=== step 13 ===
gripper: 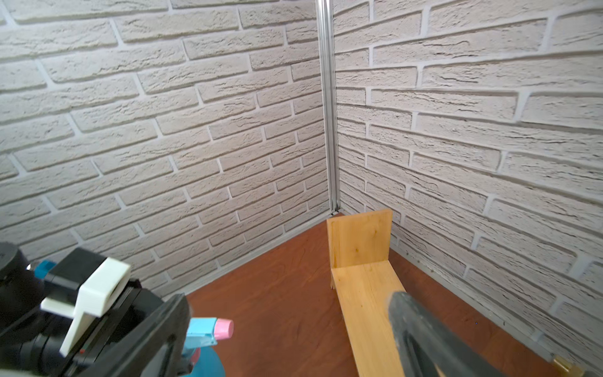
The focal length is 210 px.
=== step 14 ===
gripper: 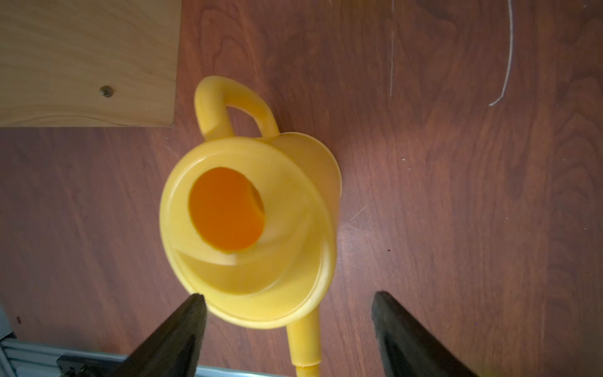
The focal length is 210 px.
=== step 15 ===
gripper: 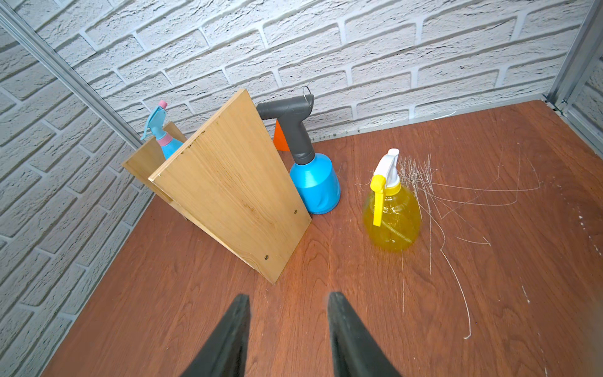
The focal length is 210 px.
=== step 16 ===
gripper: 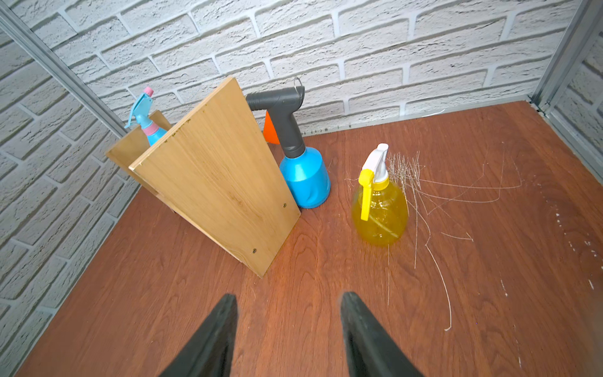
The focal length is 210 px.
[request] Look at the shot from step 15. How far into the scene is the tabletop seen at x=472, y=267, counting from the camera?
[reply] Around 0.326 m
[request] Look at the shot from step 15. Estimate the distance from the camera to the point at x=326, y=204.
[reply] Around 0.448 m
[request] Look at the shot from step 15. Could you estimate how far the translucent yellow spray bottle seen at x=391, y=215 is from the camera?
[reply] Around 0.322 m
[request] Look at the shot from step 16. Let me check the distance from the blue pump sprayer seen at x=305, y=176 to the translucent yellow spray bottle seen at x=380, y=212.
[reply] Around 0.147 m
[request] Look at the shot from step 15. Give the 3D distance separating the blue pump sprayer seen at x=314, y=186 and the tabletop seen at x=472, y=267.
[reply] Around 0.275 m
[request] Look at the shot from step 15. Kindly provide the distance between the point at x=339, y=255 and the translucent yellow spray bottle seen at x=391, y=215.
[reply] Around 0.136 m
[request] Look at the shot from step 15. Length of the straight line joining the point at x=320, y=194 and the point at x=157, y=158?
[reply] Around 0.413 m
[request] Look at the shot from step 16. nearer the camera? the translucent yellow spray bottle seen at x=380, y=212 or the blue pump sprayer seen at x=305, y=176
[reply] The translucent yellow spray bottle
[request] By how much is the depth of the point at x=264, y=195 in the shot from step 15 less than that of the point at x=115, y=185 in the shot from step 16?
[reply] 0.412 m
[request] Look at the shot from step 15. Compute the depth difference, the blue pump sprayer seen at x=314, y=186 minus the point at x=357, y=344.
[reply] Around 0.344 m
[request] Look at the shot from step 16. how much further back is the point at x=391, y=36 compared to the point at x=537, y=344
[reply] Around 0.194 m
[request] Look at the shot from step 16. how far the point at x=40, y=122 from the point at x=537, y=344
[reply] Around 1.099 m
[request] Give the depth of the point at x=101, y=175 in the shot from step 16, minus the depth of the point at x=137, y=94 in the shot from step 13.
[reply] 0.227 m
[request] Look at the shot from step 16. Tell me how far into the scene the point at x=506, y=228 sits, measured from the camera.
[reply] Around 0.339 m
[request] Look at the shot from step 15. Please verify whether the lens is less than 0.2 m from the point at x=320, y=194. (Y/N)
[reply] N
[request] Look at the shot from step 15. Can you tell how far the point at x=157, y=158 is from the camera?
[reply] Around 0.529 m
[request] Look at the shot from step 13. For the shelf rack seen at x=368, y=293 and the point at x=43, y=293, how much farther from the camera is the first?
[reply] Around 0.301 m
